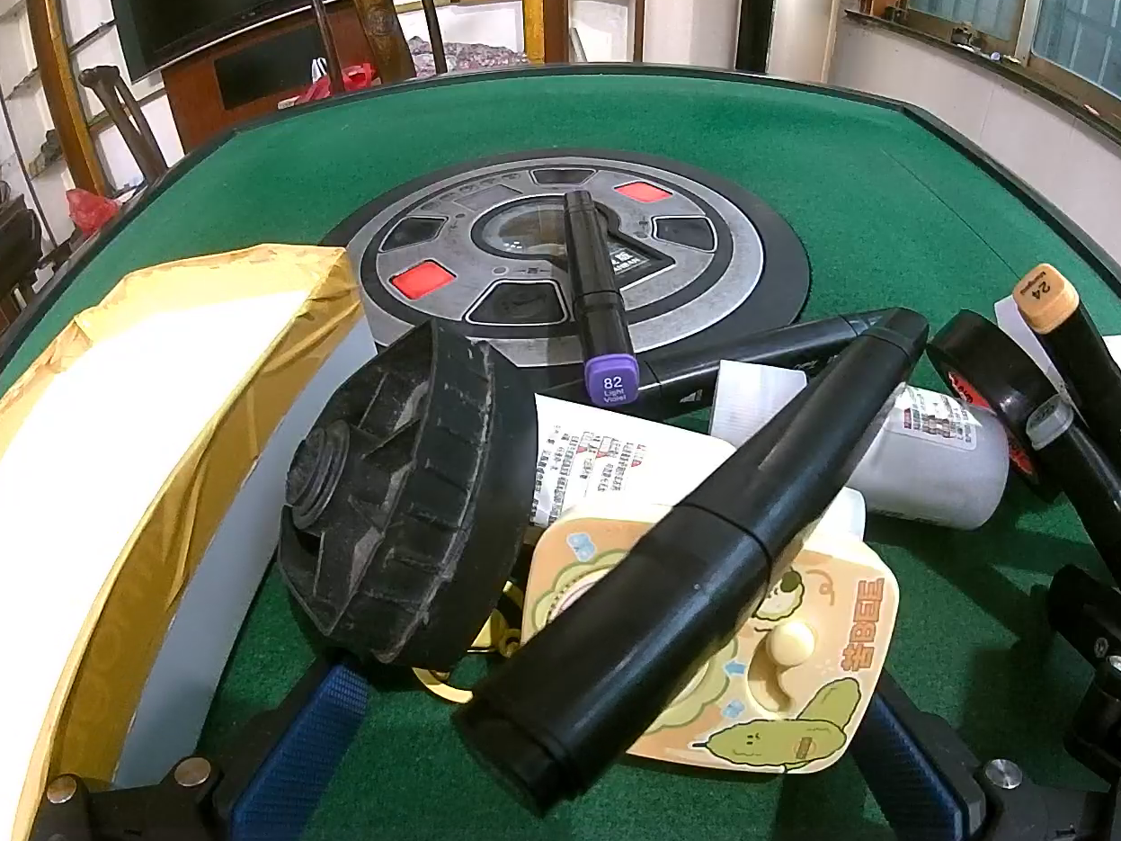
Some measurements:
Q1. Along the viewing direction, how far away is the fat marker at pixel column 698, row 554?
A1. About 7.1 cm from the camera.

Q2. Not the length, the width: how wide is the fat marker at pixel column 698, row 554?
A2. My estimate is 1.7 cm.

